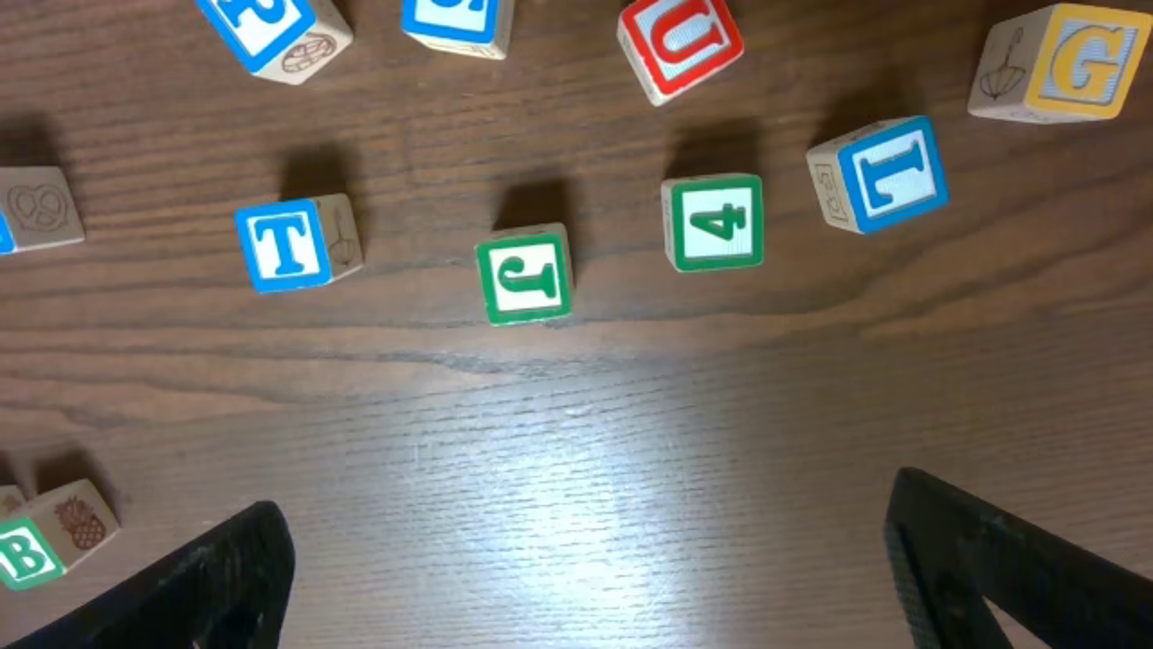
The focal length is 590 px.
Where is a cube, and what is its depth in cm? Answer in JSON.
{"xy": [878, 172], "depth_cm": 18.9}
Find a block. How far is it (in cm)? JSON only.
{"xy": [298, 233], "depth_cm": 20.3}
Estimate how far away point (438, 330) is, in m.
0.24
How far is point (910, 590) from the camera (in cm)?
8.9
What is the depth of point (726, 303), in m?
0.23
